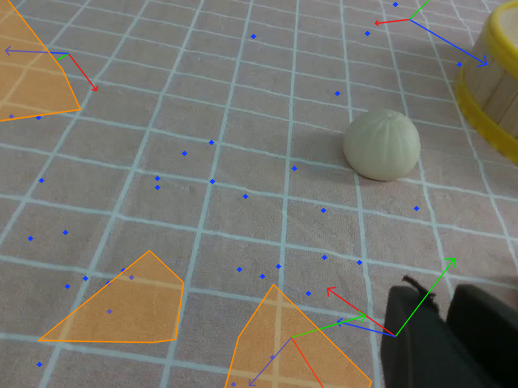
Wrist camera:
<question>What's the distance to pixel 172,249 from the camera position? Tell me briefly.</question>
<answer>Somewhere near 10.1 inches.</answer>
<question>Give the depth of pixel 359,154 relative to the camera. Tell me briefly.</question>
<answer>About 12.7 inches from the camera.</answer>
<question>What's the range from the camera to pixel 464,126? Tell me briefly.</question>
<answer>Around 16.4 inches.</answer>
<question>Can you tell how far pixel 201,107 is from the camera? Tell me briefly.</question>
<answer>I'd say 14.1 inches.</answer>
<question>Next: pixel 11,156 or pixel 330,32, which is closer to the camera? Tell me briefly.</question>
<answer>Pretty sure it's pixel 11,156.</answer>
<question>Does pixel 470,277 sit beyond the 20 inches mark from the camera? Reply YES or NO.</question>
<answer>NO</answer>
